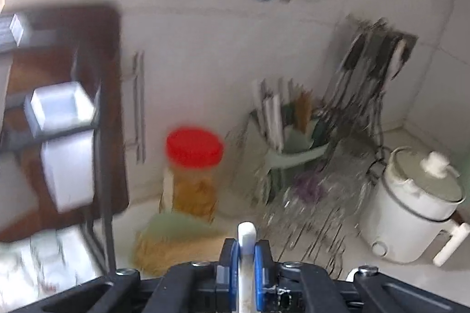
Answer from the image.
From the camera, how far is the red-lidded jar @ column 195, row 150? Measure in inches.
About 20.4 in.

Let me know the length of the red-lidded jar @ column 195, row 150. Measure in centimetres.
About 14.4 cm.

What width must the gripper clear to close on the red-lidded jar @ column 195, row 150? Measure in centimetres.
About 7.9 cm.

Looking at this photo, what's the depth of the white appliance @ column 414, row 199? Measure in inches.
About 22.2 in.

